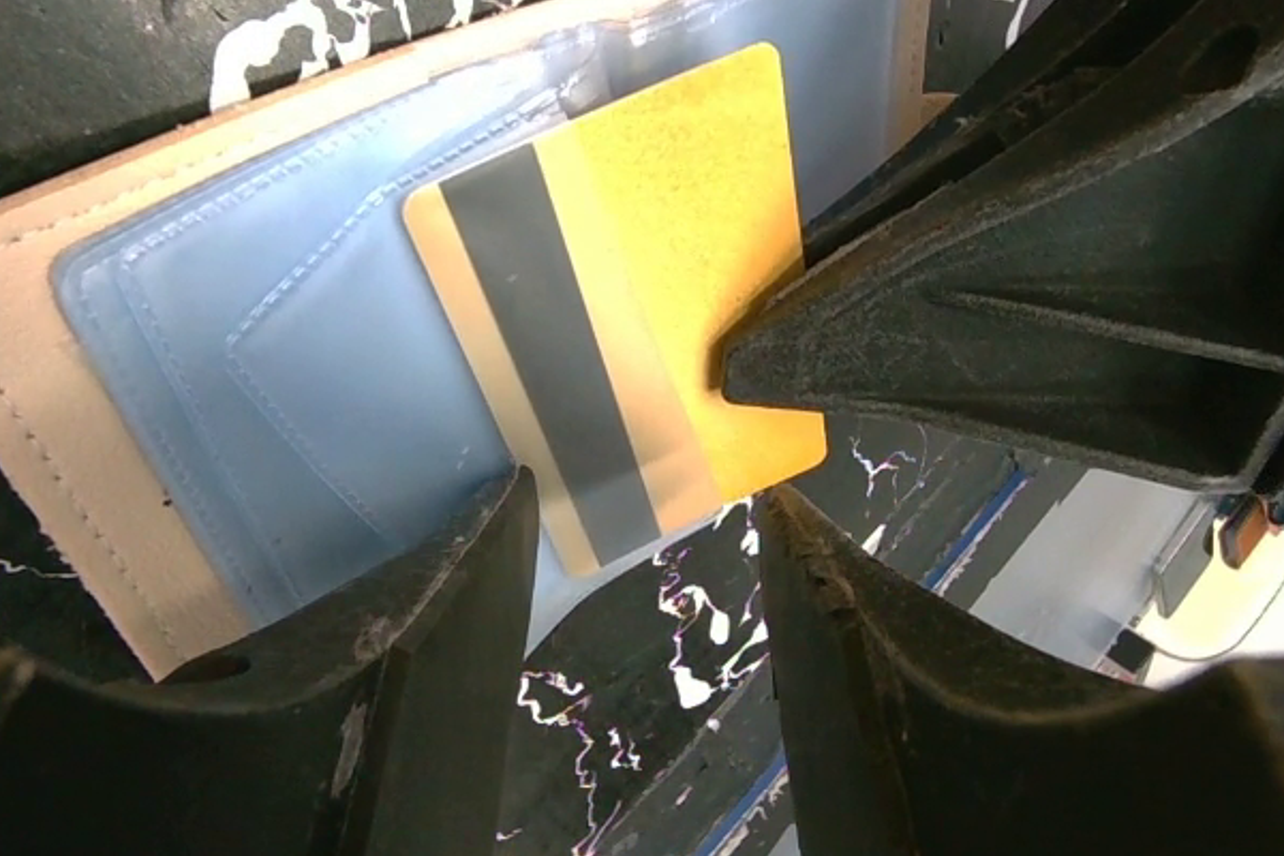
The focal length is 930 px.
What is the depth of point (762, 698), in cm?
28.2
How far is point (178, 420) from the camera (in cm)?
10.4
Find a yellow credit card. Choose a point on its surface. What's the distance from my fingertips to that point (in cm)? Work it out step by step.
Where the fingertips would meet: at (638, 487), depth ≈ 14.9 cm
Yellow credit card: at (610, 240), depth ≈ 13.2 cm
Ahead = object depth - fingertip depth = 13.2 - 14.9 = -1.7 cm
Right of the fingertips ≈ -0.4 cm
Down from the fingertips ≈ -3.7 cm
Distance = √(ahead² + right² + down²) = √((-1.7)² + (-0.4)² + (-3.7)²) = 4.1 cm
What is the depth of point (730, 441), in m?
0.16
